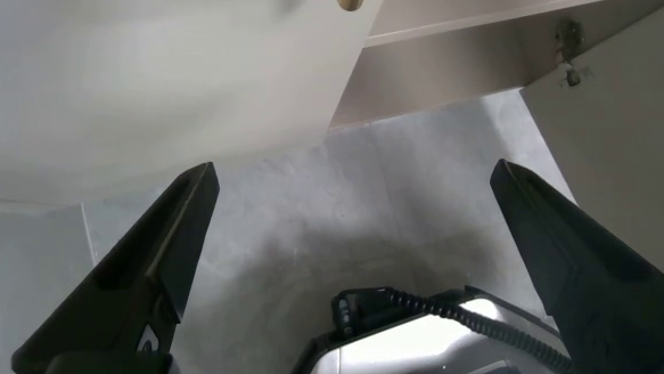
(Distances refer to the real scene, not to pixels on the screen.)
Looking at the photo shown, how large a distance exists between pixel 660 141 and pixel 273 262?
0.610m

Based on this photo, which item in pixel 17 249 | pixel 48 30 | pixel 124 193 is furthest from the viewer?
pixel 124 193

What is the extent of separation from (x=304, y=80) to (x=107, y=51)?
165 millimetres

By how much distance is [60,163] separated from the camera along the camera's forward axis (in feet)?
1.237

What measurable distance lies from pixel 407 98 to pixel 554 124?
258mm

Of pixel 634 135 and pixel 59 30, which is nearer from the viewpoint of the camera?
pixel 59 30

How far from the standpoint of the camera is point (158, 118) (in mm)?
334

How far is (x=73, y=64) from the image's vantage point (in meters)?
0.216

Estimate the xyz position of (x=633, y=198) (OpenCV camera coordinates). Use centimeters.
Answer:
(45.0, 1.8, 54.8)

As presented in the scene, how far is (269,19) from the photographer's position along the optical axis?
0.751 ft

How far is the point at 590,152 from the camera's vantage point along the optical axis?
588 mm

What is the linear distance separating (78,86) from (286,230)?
1.568 feet

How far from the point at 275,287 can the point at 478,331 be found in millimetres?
361

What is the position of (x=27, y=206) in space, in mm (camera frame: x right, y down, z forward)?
(-398, 26, 476)

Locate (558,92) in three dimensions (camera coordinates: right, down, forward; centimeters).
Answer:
(36.8, -15.2, 60.0)

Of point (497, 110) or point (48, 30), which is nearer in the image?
point (48, 30)

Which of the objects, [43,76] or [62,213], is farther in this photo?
[62,213]

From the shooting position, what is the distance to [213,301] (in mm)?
665

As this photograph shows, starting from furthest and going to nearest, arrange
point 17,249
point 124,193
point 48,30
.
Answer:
point 124,193 > point 17,249 > point 48,30

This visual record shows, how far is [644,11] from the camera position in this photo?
456 millimetres

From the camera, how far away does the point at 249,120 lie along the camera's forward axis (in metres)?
0.415

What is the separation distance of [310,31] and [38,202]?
0.455 meters

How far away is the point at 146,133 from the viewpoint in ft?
1.196
